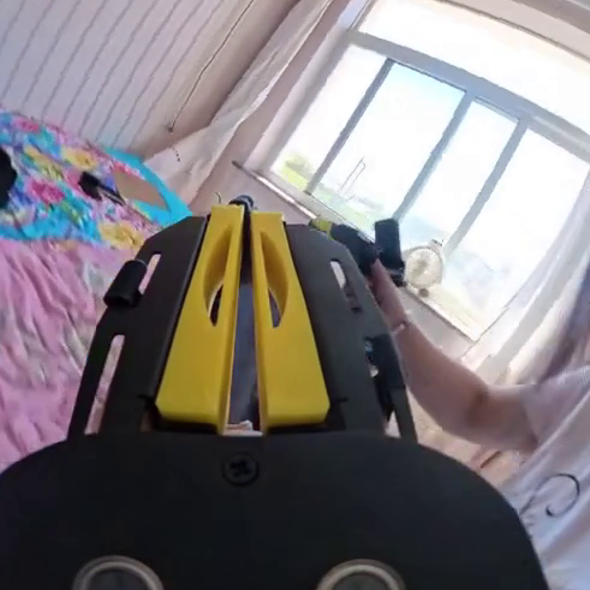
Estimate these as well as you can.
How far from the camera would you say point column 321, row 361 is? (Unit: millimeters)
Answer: The camera is 77 mm from point column 321, row 361.
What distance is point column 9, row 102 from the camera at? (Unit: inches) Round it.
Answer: Looks like 46 in.
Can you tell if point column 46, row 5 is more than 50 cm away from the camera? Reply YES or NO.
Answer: YES
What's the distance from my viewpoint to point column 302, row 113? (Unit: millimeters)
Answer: Maybe 2301 mm.
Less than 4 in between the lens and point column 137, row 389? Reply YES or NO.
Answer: YES
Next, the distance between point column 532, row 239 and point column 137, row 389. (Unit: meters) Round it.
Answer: Best guess: 2.16 m.
